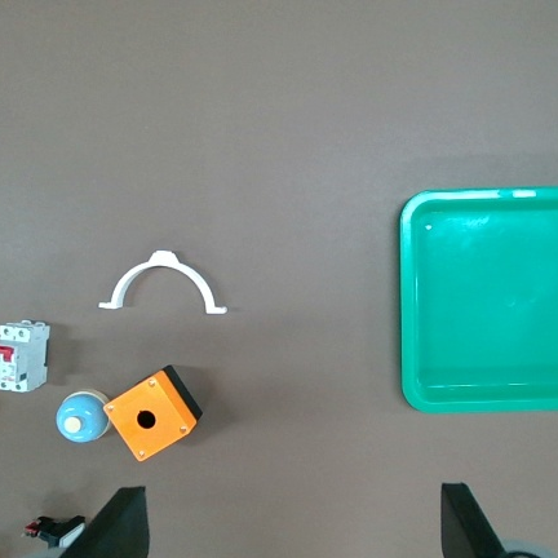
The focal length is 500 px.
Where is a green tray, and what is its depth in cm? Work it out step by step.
Location: (543, 395)
Edges: (542, 188), (546, 410)
Size in pixels = sqrt((546 - 542)**2 + (410 - 188)**2) = 222 px
Actual size ~ 26.2 cm
Distance = focal length * actual size / size in pixels = 500 * 26.2 / 222 = 59.0 cm
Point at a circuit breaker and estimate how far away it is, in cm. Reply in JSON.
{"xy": [16, 357], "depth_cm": 55.9}
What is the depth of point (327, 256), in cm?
60.6
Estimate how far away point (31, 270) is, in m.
0.611
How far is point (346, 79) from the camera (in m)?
0.578
